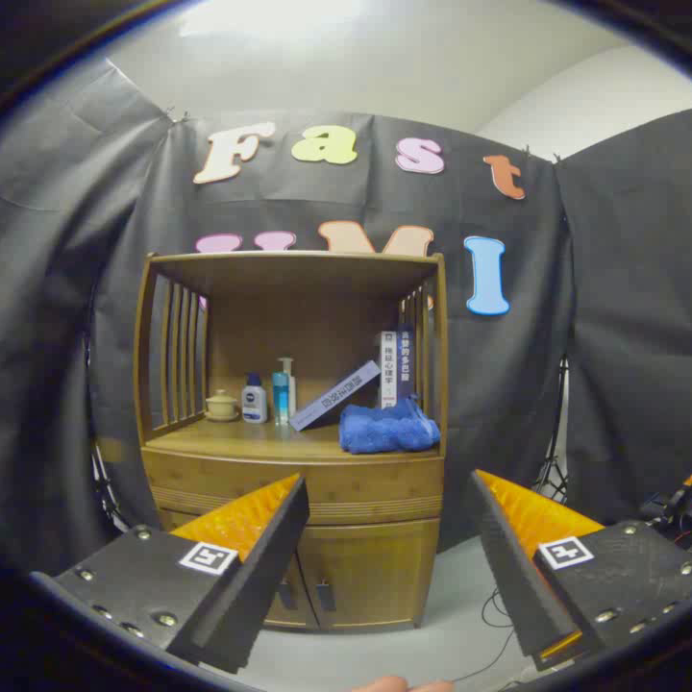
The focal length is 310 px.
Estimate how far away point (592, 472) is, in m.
0.935
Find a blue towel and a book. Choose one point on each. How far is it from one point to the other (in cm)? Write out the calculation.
Blue towel: at (388, 429), depth ≈ 50.0 cm
Book: at (333, 397), depth ≈ 66.8 cm
Difference across the image ≈ 12.6 cm
Depth difference = 66.8 - 50.0 = 16.8 cm
Distance = √(difference across the image² + depth difference²) = √(12.6² + 16.8²) = 21.0 cm
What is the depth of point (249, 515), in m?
0.100
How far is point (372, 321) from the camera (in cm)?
86.3
